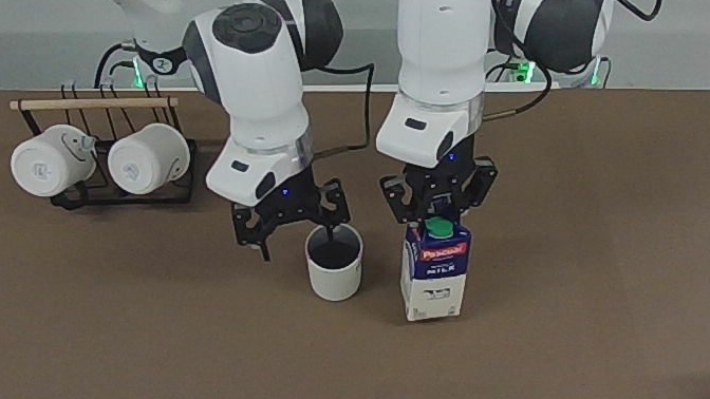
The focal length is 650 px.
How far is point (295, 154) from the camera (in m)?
0.719
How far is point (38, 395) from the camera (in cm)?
88.5
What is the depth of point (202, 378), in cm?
90.4
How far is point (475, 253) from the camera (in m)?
1.039
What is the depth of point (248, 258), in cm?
102.2
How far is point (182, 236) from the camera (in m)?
1.043
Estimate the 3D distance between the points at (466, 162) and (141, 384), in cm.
54.9
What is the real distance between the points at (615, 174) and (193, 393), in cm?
77.8
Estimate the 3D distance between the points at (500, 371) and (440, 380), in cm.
8.8
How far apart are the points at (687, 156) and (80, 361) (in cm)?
104.9
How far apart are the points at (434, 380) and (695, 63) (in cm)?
164.4
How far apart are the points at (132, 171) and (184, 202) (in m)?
0.139
